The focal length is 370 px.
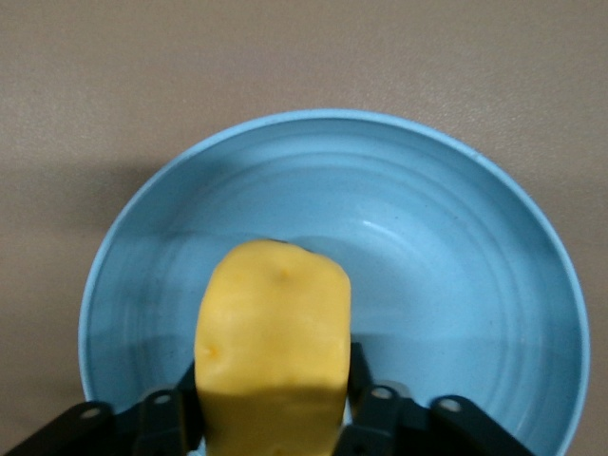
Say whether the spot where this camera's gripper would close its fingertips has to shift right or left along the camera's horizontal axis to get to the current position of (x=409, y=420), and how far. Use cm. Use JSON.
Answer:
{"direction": "right", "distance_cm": 4.1}

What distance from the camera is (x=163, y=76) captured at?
150 millimetres

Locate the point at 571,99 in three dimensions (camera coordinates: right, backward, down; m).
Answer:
(0.104, -0.143, -0.051)

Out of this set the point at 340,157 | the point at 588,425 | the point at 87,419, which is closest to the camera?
the point at 87,419

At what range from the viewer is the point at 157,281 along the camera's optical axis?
0.502 ft

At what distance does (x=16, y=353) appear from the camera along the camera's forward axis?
174 millimetres

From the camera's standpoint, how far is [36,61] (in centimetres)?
15.2

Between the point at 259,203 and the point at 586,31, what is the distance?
0.14 metres

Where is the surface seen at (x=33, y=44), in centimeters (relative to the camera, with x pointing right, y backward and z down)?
(-11.3, -15.1, -7.7)

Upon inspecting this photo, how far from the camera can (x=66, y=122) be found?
15.5 centimetres

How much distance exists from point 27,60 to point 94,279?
97 mm

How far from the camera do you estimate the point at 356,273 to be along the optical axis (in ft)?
0.50

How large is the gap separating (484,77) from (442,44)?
0.02 m

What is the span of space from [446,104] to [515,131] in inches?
1.18

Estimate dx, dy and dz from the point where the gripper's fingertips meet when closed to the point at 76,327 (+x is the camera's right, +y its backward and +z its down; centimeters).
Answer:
(-9.6, -0.6, -1.4)

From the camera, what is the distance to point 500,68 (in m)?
0.14

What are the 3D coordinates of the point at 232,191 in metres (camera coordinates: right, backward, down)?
(-0.029, -0.145, -0.015)

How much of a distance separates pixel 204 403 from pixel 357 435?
0.176 ft

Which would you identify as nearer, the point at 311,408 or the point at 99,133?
the point at 311,408

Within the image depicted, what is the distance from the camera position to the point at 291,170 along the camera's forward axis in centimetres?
14.3

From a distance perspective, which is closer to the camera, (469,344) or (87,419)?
(87,419)

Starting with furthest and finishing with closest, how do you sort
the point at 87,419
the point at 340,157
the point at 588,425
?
the point at 588,425, the point at 340,157, the point at 87,419

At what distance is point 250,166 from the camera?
0.463 ft

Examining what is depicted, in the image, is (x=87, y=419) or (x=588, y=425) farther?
(x=588, y=425)

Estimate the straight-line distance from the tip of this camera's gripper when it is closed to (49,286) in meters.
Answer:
0.11

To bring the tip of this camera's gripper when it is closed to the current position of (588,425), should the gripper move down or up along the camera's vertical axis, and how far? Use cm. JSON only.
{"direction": "down", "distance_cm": 2.8}

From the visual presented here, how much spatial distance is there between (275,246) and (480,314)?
0.290ft
